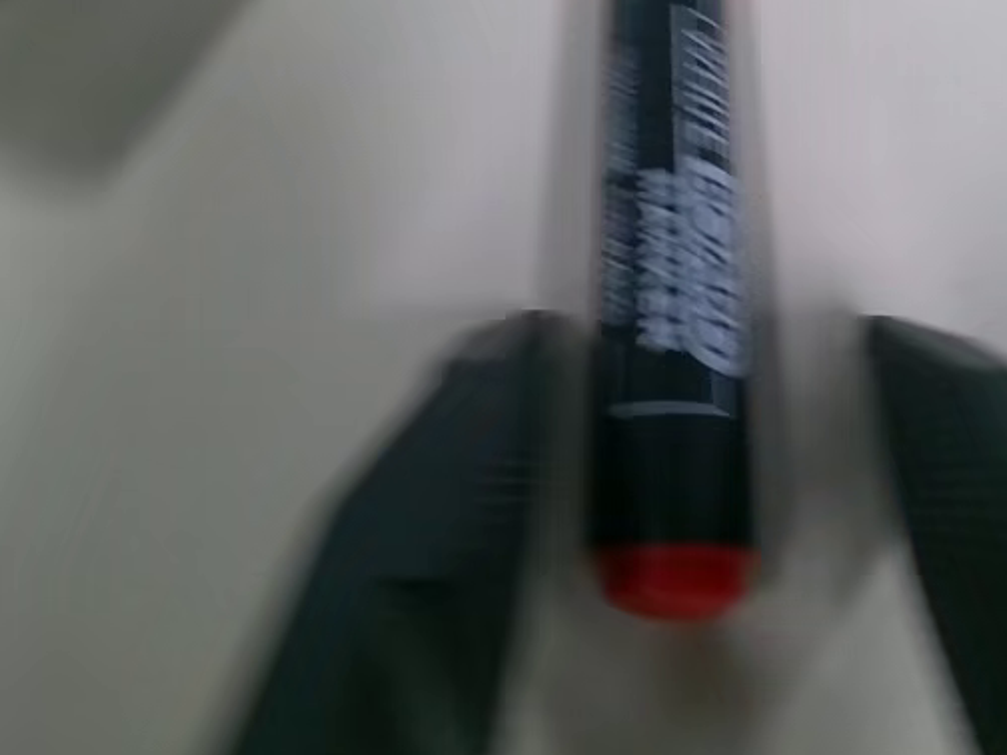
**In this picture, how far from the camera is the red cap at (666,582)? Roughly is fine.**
Around 8 cm.

